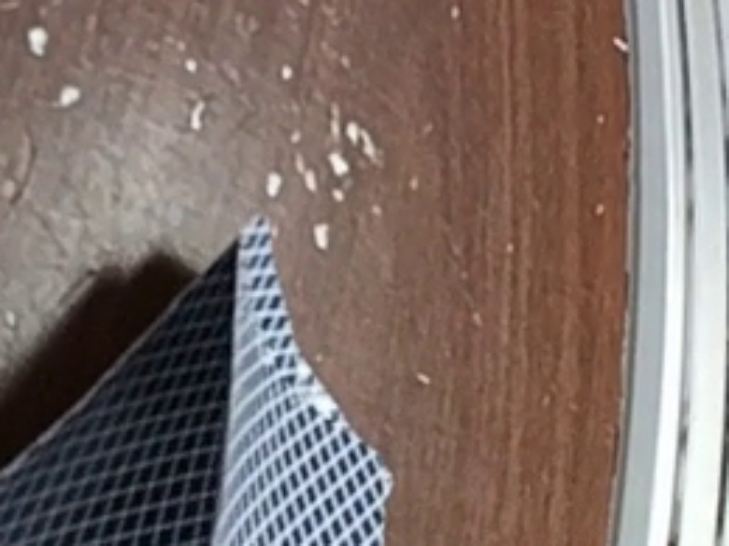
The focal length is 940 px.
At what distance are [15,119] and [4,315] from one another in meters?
0.03

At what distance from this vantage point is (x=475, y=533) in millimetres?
186

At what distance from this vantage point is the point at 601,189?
24.2cm

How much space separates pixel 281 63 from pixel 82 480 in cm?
8.7

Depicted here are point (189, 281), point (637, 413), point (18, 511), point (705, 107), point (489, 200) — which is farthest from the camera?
point (705, 107)

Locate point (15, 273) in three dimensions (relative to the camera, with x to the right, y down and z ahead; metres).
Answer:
(-0.049, 0.000, 0.126)

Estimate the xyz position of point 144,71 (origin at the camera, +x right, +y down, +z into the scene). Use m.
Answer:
(-0.035, -0.033, 0.147)

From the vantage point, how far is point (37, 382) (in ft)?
0.41

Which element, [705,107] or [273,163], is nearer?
[273,163]

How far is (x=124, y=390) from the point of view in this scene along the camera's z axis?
4.87 inches

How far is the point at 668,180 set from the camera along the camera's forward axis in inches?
10.62

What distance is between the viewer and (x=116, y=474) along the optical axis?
115 mm

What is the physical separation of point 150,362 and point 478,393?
8.5 centimetres

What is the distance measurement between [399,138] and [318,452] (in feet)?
0.23

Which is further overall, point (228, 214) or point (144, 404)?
point (228, 214)

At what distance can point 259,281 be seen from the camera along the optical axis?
5.48 inches

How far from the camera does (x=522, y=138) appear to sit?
219 mm

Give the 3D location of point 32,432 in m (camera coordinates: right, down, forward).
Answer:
(-0.046, 0.023, 0.124)

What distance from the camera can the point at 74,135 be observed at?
13.6 centimetres

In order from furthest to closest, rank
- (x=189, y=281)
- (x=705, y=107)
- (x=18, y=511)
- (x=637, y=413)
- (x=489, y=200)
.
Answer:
(x=705, y=107) → (x=637, y=413) → (x=489, y=200) → (x=189, y=281) → (x=18, y=511)

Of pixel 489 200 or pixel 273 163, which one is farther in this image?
pixel 489 200

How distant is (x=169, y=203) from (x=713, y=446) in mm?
192

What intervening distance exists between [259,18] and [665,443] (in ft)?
0.52
